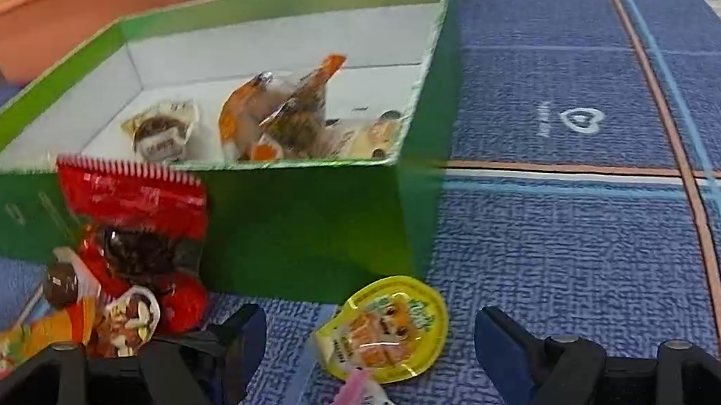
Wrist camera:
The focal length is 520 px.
true width of the yellow jelly cup at (385, 329): 46 mm.
farther target (the small cake at (159, 131), the box at (302, 221)): The small cake.
the yellow jelly cup at (385, 329) vs the orange packet at (281, 114) closest: The yellow jelly cup.
